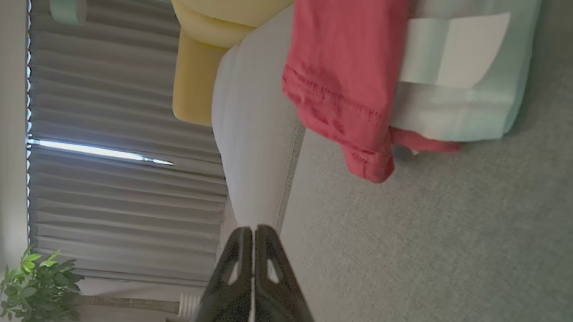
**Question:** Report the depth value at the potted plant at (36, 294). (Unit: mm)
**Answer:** 2758

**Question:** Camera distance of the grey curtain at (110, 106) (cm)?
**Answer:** 345.7

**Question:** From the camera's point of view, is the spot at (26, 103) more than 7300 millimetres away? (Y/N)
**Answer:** N

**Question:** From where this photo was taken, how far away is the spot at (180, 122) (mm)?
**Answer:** 3624

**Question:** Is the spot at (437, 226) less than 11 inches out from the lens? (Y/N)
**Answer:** Y

